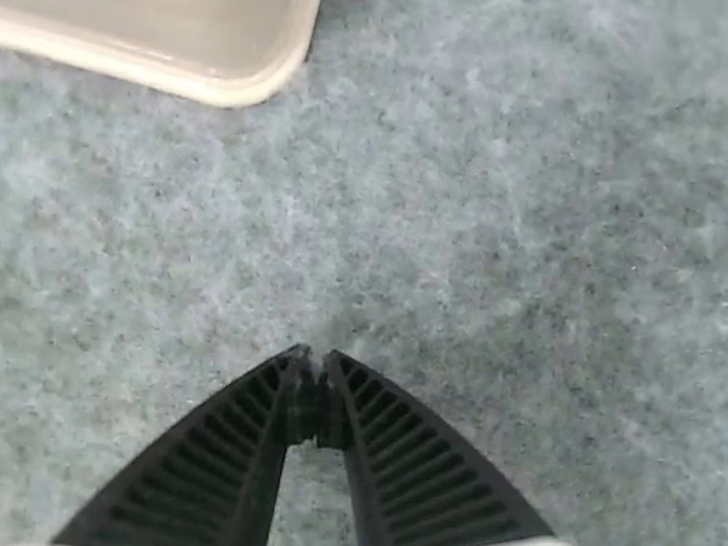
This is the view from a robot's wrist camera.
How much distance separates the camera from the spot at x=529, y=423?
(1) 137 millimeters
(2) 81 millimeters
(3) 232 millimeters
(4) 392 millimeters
(1) 137 millimeters
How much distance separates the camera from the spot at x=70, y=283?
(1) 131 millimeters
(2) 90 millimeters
(1) 131 millimeters
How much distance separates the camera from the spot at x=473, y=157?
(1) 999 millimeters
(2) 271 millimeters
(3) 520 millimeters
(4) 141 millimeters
(4) 141 millimeters
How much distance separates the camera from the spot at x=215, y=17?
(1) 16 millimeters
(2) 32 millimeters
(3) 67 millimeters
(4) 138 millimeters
(4) 138 millimeters
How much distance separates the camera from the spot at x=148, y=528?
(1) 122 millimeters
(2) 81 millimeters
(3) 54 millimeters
(2) 81 millimeters
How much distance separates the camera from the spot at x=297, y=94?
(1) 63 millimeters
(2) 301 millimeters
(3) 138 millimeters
(3) 138 millimeters
